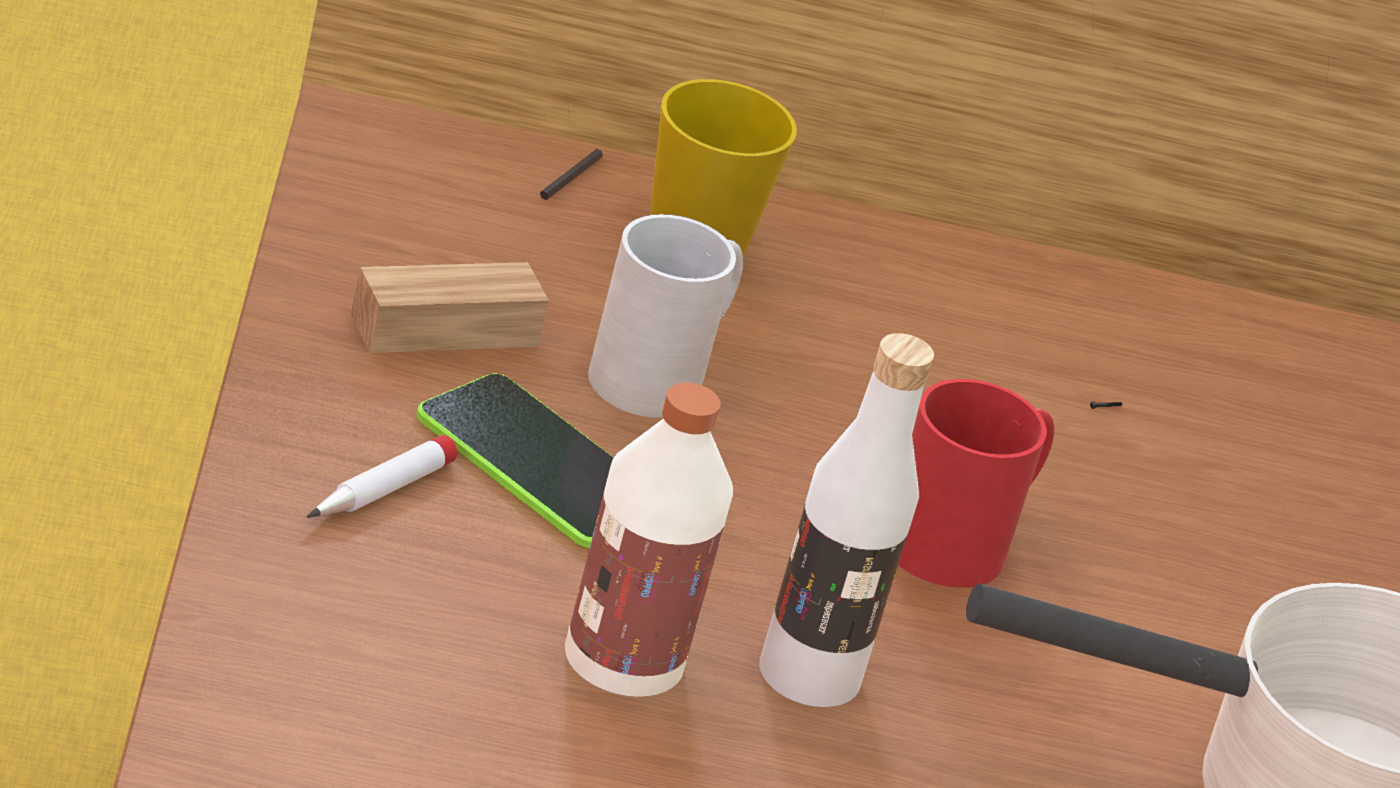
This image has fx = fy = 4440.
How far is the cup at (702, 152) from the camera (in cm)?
281.9
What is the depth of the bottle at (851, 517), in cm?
247.1
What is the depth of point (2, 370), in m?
3.915
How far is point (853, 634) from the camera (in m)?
2.500
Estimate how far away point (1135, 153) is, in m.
3.246
